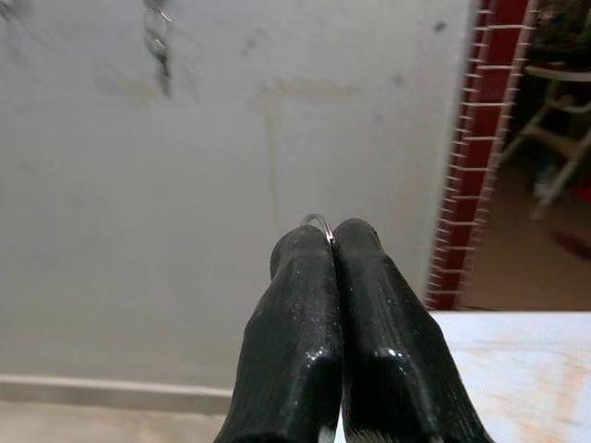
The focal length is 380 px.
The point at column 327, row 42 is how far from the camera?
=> 0.562m
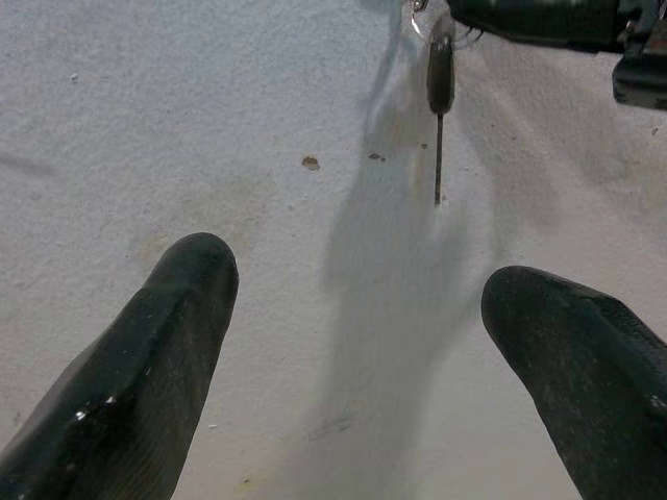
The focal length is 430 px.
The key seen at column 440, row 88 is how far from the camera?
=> 0.193m
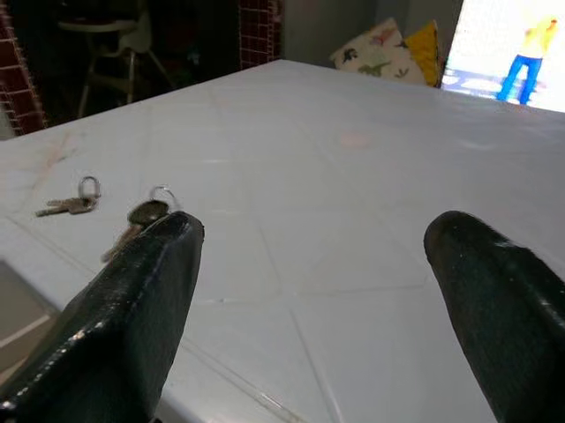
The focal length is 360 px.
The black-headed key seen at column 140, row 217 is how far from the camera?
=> 0.323m
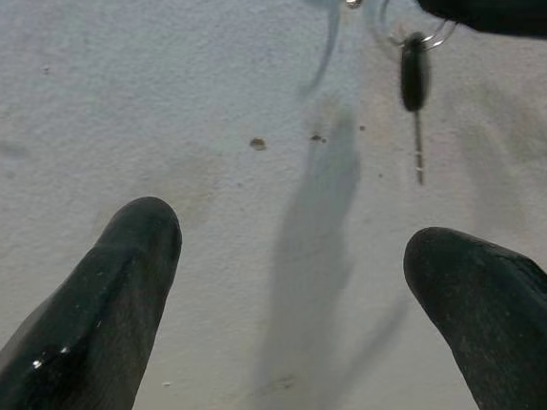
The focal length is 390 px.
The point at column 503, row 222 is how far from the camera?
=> 0.266m
